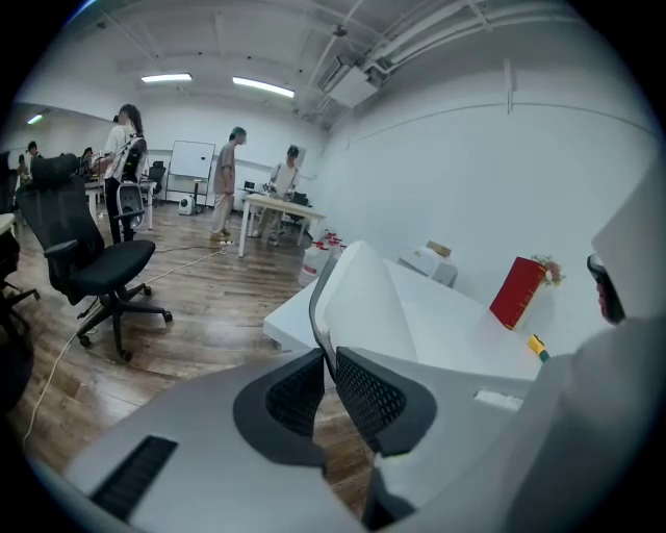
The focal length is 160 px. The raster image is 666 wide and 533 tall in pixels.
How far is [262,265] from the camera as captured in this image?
77.35 inches

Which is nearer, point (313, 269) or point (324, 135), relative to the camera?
point (313, 269)

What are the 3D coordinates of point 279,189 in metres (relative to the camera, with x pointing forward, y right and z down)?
(2.557, -0.965, -1.386)

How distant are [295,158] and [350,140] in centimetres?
119.6

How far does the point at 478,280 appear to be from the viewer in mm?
774

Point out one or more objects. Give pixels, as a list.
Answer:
- dark-edged cover (369, 302)
- office chair (94, 265)

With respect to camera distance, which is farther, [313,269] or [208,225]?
[208,225]

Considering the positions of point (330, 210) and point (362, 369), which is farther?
point (330, 210)

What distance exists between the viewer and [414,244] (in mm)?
1258

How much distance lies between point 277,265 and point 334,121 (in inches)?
171.26

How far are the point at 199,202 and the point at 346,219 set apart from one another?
14.470 ft

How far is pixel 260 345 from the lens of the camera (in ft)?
3.185

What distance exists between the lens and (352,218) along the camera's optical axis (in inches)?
88.14

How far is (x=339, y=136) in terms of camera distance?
3.138 m

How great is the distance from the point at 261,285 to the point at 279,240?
5.527 ft

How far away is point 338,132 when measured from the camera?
321.0 cm

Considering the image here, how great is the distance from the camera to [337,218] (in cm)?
266.1

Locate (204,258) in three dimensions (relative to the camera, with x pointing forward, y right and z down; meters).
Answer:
(1.625, -1.593, -0.112)
